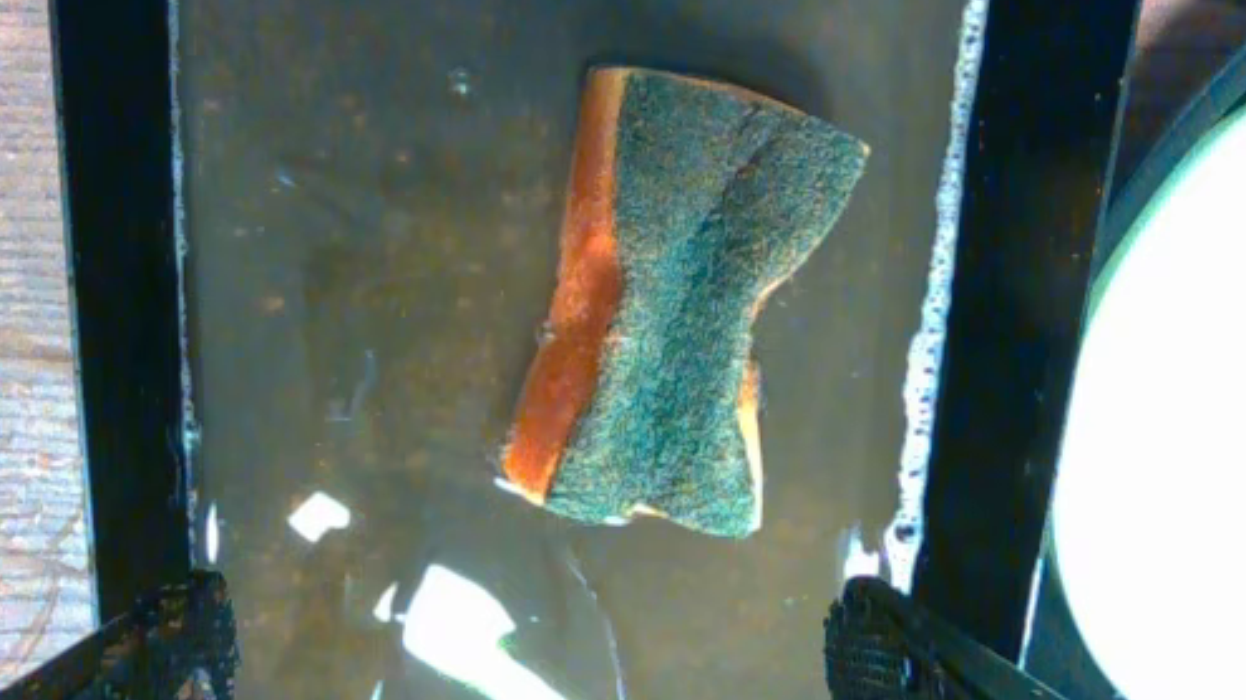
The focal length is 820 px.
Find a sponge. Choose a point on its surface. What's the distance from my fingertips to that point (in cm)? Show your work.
Where the fingertips would meet: pixel (523, 618), depth ≈ 9.5 cm
Sponge: pixel (713, 175), depth ≈ 15.6 cm
Ahead = object depth − fingertip depth = 15.6 − 9.5 = 6.1 cm
Right of the fingertips ≈ 3.6 cm
Down from the fingertips ≈ -6.3 cm
Straight-line distance = √(ahead² + right² + down²) = √(6.1² + 3.6² + (-6.3)²) = 9.5 cm
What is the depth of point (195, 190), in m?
0.169
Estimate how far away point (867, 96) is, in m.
0.182
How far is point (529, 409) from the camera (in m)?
0.179
